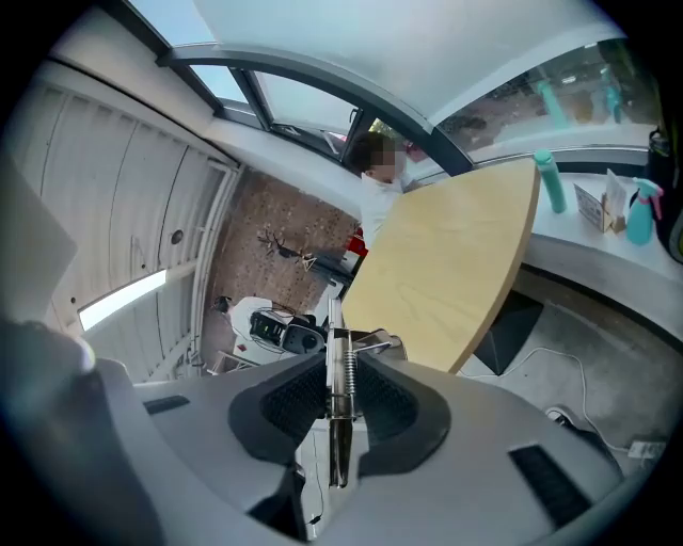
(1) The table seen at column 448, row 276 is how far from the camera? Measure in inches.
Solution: 11.7
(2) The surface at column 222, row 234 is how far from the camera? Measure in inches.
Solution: 96.7
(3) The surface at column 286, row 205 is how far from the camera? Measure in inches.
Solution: 99.3
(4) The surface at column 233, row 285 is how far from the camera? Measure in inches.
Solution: 107.9
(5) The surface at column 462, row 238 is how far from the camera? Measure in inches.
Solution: 11.6
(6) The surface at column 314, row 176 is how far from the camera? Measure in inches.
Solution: 58.4
